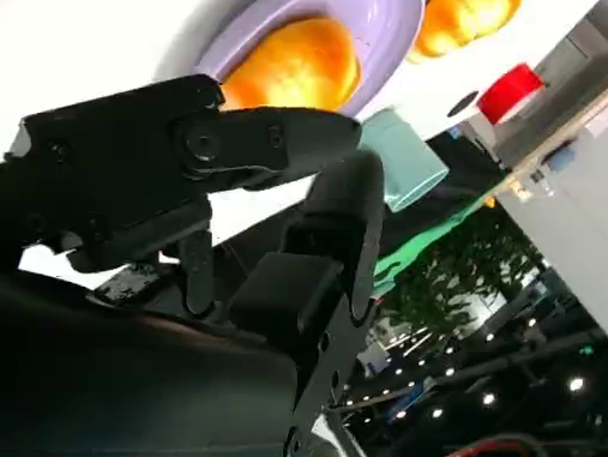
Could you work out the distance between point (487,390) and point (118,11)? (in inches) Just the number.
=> 207.6
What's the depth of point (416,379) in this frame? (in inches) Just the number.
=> 196.7
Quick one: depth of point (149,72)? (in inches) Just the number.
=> 9.8
